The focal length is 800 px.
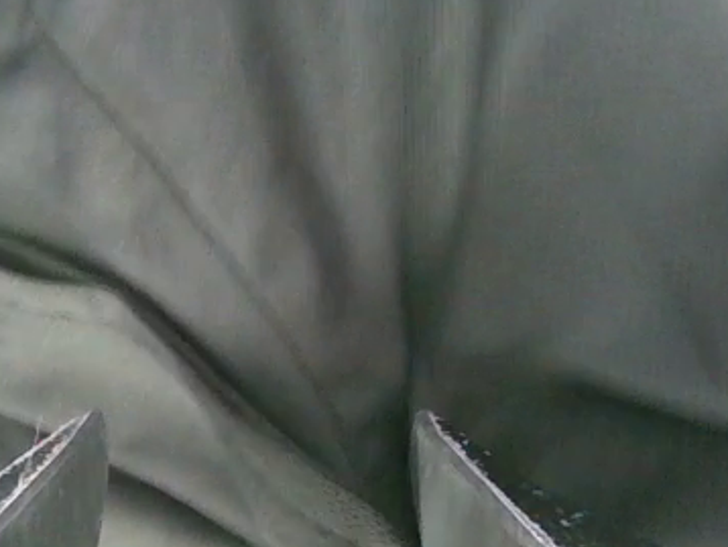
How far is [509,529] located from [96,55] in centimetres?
12.0

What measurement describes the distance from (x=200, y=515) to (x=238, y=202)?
6.9cm

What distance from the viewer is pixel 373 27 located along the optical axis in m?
0.14

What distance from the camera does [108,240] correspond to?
0.16m

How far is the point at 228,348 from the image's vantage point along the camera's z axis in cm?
15.6

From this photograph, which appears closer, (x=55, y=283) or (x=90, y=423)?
(x=90, y=423)

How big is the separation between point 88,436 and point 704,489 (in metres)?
0.10

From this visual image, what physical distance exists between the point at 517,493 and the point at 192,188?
84mm

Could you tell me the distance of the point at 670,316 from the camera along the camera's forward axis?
0.13m

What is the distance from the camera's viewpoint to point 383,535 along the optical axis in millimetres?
150

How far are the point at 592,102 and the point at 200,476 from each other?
103 mm

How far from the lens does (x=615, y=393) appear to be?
0.13 metres

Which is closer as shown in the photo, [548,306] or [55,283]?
[548,306]

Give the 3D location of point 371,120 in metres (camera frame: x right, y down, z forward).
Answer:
(0.001, -0.026, 0.139)

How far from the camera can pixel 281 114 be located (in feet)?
0.48

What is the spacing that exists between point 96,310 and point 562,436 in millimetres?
96

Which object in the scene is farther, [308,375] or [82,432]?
[308,375]

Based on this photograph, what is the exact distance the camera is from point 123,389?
0.17 meters

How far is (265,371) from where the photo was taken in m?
0.15

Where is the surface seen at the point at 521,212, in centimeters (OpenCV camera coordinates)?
(2.5, -1.0, 13.3)

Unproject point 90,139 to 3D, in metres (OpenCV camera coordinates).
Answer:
(-0.056, -0.028, 0.160)
